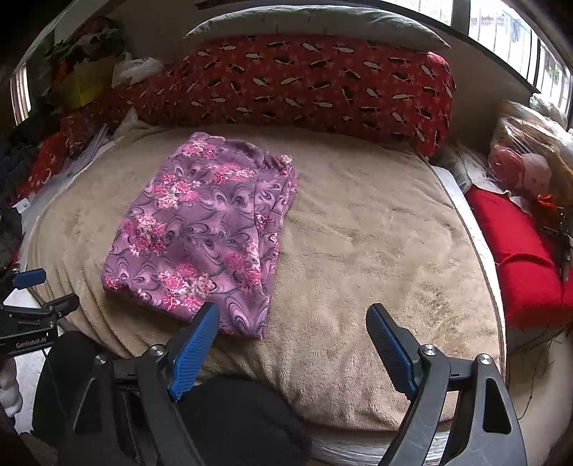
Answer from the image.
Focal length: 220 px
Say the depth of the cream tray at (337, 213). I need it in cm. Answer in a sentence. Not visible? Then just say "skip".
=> skip
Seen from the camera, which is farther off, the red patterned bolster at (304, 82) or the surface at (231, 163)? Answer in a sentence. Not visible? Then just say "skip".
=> The red patterned bolster at (304, 82) is farther.
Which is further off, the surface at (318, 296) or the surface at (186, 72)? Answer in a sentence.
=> I'd go with the surface at (186, 72).
